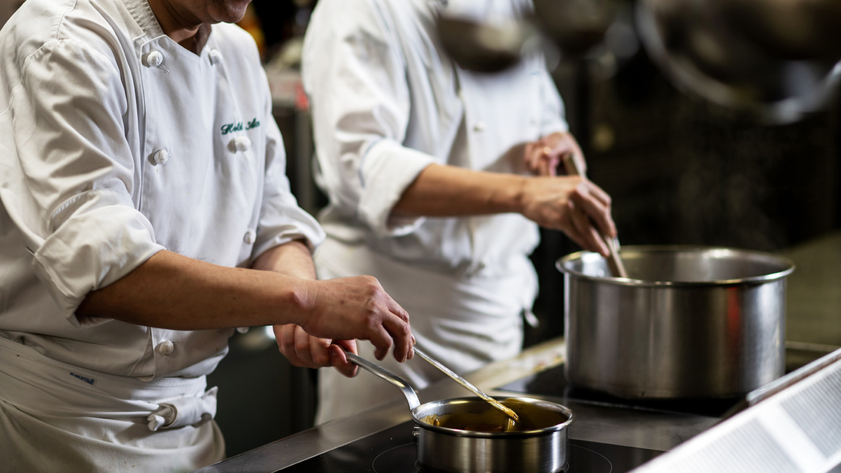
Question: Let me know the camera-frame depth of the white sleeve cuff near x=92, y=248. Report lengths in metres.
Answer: 1.40 meters, roughly.

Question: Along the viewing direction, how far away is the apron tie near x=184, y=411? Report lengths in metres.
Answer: Approximately 1.71 meters.

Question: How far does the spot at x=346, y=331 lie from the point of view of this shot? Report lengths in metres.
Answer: 1.48 meters, roughly.

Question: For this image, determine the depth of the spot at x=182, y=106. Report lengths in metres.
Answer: Depth: 1.65 meters.

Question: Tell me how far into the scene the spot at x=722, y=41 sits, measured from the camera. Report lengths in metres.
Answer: Its depth is about 1.37 meters.

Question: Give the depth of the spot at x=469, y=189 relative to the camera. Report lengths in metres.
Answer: Somewhere near 2.11 meters.

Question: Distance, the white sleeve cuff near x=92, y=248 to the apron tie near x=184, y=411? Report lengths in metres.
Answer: It's about 0.39 meters.

